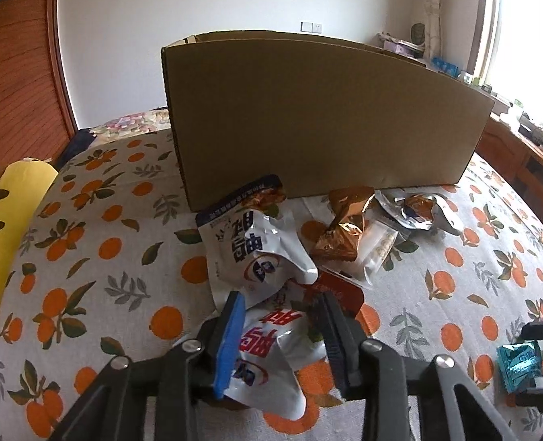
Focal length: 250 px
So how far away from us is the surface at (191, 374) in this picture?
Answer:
around 6.2cm
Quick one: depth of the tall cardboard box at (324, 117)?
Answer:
around 15.0cm
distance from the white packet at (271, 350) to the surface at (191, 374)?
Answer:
around 4.4cm
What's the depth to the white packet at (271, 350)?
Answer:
around 9.7cm
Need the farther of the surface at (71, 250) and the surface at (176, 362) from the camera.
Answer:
the surface at (71, 250)
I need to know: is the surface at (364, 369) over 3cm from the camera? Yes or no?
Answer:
yes
